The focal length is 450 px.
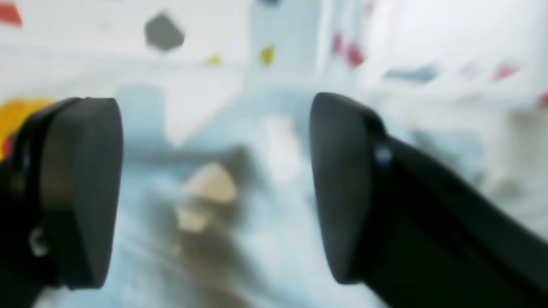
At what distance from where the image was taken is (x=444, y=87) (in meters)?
0.16

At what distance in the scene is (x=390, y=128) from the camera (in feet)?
0.51

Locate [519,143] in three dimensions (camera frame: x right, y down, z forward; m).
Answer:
(0.082, -0.004, 0.165)

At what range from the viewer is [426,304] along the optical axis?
78mm

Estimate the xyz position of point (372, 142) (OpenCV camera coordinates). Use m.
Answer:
(0.018, -0.002, 0.088)

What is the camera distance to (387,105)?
0.16m

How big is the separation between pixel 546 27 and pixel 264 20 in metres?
0.10

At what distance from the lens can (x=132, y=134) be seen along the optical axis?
0.14 metres

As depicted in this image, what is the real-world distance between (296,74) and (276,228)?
0.05m

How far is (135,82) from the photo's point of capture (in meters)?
0.14

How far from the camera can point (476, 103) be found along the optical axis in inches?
6.37

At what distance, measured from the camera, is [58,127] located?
0.08 m

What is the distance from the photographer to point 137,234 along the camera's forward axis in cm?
14.3

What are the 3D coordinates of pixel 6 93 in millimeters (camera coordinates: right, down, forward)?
(-86, -19, 133)

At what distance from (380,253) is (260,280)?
0.07 metres

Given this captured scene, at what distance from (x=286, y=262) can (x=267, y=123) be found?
47mm

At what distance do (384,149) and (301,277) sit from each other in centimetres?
7.9

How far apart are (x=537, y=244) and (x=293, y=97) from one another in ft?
0.30
